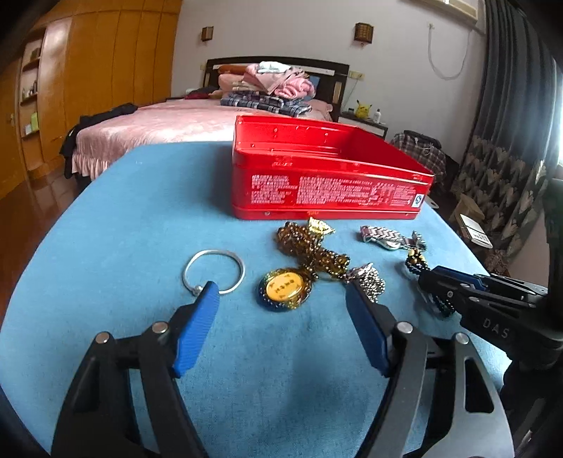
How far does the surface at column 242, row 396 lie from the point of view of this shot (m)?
Depth: 0.089 metres.
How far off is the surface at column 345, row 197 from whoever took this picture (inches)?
The camera is 8.5 inches from the surface at column 345, row 197.
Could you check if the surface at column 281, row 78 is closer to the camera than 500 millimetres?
Nope.
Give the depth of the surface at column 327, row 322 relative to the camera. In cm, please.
The surface at column 327, row 322 sits about 13.4 centimetres away.
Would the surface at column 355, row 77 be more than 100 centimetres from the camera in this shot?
Yep.
